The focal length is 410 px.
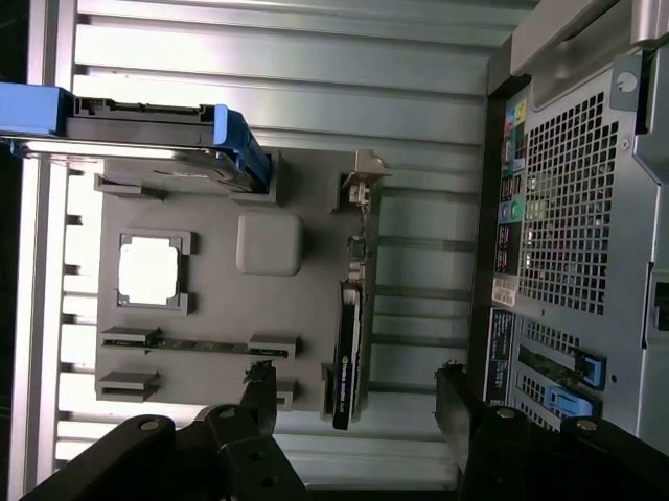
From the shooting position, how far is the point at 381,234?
1.093 feet

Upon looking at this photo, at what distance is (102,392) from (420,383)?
0.245 m

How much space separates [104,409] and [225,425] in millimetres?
304

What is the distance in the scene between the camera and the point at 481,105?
33.0 centimetres

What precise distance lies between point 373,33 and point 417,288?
0.682ft

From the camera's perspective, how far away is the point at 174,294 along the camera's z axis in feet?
1.020

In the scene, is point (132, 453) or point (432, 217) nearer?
point (132, 453)

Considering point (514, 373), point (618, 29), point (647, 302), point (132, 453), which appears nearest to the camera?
point (132, 453)

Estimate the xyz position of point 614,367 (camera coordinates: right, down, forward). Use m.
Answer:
(0.127, 0.051, 0.183)

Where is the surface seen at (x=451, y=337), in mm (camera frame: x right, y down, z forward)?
(96, 67, 336)

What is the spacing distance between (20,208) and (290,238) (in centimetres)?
27.7

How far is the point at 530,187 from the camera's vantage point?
272mm

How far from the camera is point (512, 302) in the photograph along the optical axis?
286mm

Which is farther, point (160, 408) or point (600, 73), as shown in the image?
point (160, 408)

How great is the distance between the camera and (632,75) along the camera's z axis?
0.585 ft

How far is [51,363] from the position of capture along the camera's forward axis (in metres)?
0.332

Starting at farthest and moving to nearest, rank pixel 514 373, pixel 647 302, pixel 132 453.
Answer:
pixel 514 373 → pixel 647 302 → pixel 132 453

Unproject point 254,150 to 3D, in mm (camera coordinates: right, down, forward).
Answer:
(-42, -56, 220)

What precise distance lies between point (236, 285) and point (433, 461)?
0.714 ft

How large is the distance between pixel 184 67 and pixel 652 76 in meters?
0.308

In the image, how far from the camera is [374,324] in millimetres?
336

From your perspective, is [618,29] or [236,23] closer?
[618,29]

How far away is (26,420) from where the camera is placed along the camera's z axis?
332 millimetres
